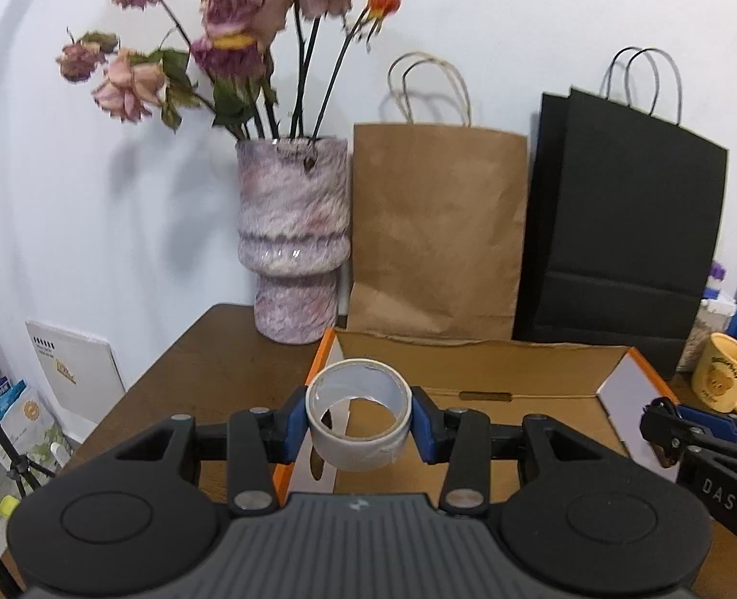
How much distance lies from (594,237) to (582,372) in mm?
144

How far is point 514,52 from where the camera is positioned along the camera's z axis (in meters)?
0.347

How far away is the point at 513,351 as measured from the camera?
1.081ft

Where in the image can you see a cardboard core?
[359,414]

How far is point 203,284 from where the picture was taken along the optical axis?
552 millimetres

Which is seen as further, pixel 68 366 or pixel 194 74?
pixel 68 366

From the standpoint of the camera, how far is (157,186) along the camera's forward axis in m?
0.490

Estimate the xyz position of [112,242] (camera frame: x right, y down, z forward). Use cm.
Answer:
(-47.5, -10.9, 54.4)

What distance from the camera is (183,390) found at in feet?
1.110

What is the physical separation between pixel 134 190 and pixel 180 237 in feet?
0.418

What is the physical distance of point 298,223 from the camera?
14.02 inches

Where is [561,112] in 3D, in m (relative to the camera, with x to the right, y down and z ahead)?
(0.206, -0.200, 0.307)

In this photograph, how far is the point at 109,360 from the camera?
66.8 centimetres

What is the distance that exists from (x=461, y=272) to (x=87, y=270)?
711mm

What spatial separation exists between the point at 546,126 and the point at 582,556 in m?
0.420

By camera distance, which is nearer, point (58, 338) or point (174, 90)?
point (174, 90)

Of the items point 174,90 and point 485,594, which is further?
point 174,90

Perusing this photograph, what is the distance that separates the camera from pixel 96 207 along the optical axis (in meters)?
0.517
